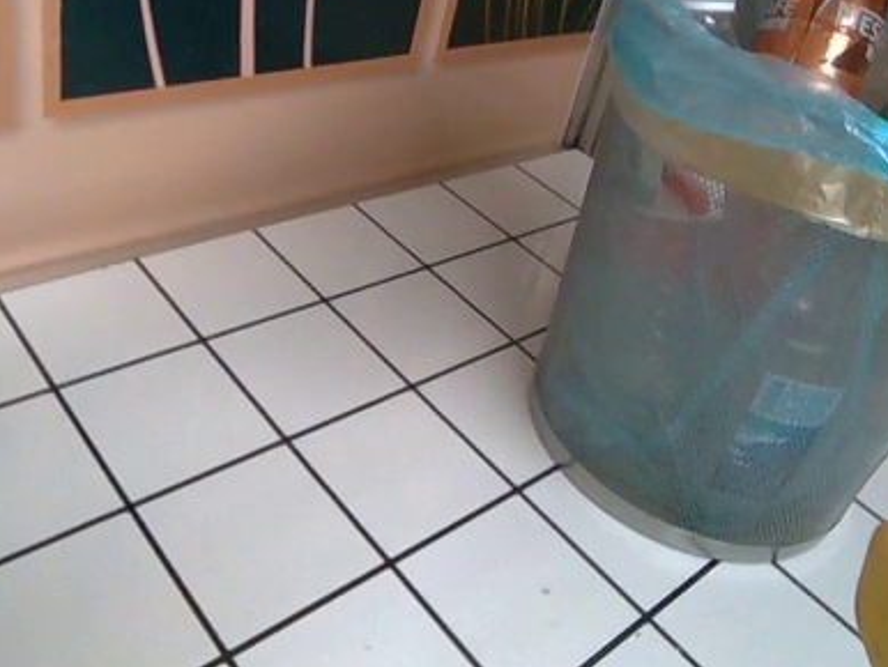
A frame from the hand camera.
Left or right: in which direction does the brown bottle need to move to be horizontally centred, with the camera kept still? left
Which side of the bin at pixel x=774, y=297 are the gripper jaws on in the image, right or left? left
